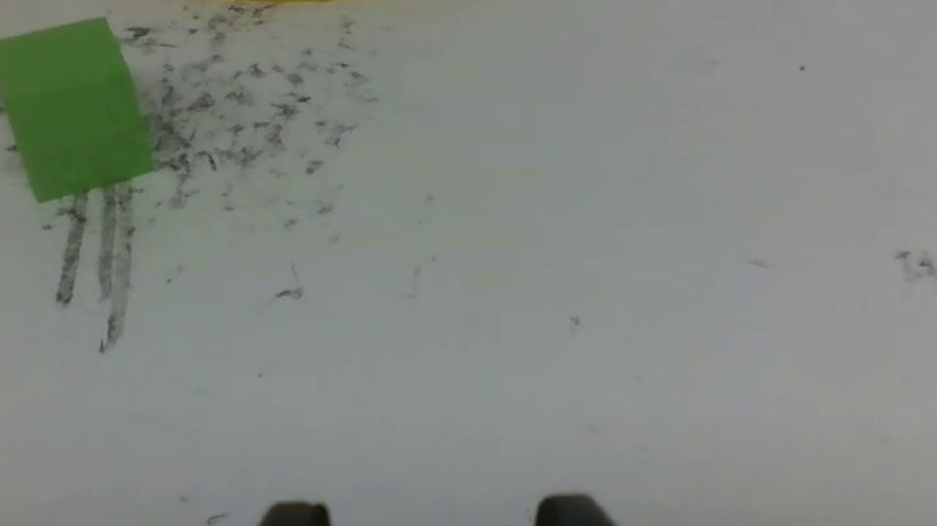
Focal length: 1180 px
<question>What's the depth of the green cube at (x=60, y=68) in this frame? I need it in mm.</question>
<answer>The green cube at (x=60, y=68) has a depth from the camera of 327 millimeters.</answer>
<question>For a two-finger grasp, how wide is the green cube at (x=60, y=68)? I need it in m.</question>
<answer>The estimated width of the green cube at (x=60, y=68) is 0.035 meters.</answer>
